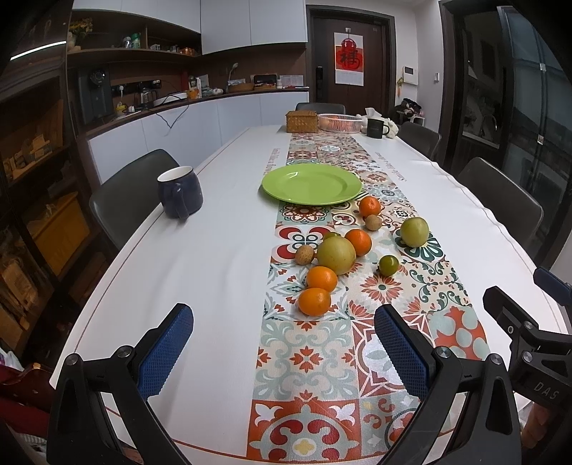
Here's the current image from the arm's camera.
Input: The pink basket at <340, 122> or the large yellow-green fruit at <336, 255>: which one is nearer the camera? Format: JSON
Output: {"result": "large yellow-green fruit"}
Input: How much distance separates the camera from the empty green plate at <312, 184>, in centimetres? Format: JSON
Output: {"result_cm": 48.8}
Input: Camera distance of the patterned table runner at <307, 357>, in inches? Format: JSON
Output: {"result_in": 7.8}
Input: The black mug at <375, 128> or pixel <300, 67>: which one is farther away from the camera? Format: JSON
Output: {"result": "pixel <300, 67>"}
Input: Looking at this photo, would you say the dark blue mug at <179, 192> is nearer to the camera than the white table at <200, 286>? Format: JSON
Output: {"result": false}
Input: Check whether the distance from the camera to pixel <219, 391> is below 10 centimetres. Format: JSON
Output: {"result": false}
